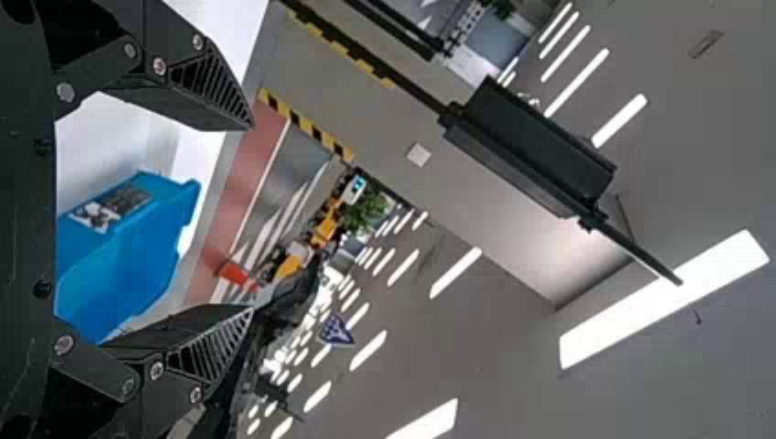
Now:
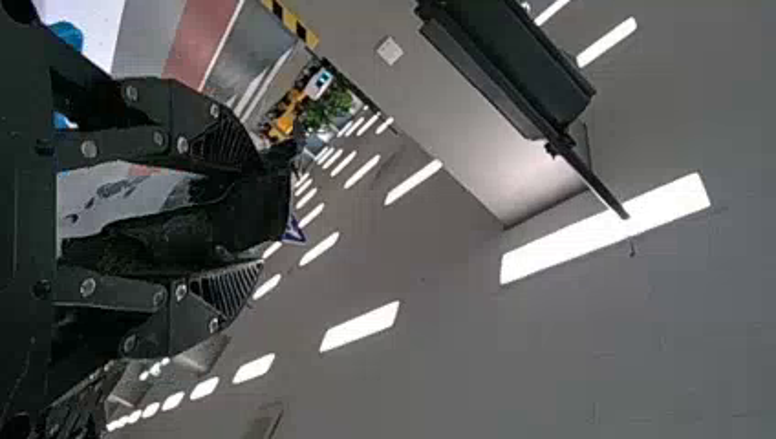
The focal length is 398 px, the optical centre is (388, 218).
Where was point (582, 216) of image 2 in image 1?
[634, 288]
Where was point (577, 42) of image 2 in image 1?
[590, 126]
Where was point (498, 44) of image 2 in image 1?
[516, 139]
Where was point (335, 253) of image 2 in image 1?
[385, 352]
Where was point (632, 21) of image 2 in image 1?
[641, 97]
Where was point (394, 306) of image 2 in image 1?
[452, 405]
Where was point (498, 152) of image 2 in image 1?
[535, 234]
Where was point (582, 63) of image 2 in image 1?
[598, 143]
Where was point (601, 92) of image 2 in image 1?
[622, 167]
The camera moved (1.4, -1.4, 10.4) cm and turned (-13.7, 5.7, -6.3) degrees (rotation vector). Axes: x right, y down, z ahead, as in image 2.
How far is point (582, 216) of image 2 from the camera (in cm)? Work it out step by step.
Match in image 1: (634, 288)
Lens distortion: small
Corrected for the turn = (634, 288) rotated by (13.7, -5.7, 6.3) degrees = (575, 214)
Parallax in x = 575 - 582 = -7 px, too small to triangulate
Depth by eye ≈ 245.9 cm
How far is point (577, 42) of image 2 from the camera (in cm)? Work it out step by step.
Match in image 1: (590, 126)
Lens distortion: small
Corrected for the turn = (590, 126) rotated by (13.7, -5.7, 6.3) degrees = (570, 47)
Parallax in x = 570 - 577 = -7 px, too small to triangulate
Depth by eye ≈ 432.0 cm
